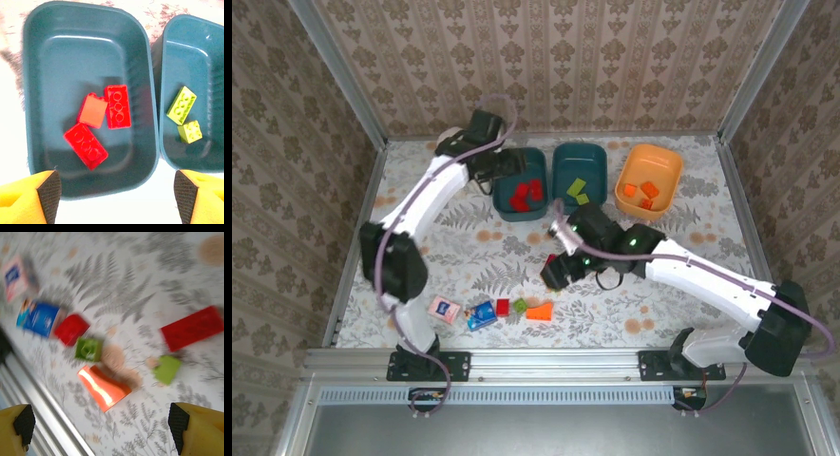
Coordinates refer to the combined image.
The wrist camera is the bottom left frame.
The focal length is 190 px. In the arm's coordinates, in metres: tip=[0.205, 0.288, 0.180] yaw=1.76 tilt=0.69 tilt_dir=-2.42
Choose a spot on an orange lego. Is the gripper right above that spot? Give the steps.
Orange lego: at (103, 389)
Where the gripper would land: (149, 384)
Gap right in the picture: about -0.053 m
Gap up in the picture: about -0.004 m
Picture right, in the arm's axes = (cos(yaw), sin(yaw)) = (cos(1.76), sin(1.76)) = (-0.188, 0.982)
Picture up, in the arm's axes = (-sin(yaw), cos(yaw)) = (-0.982, -0.188)
Move = gap right * picture right + gap up * picture up = -0.053 * (-0.188, 0.982) + (-0.004) * (-0.982, -0.188) = (0.014, -0.051) m
New position = tip + move = (0.205, 0.288) + (0.014, -0.051) = (0.219, 0.237) m
Length of the move = sqrt(0.014^2 + (-0.051)^2) = 0.053 m
Lined up (within 0.02 m)? 0.053 >= 0.02, so no
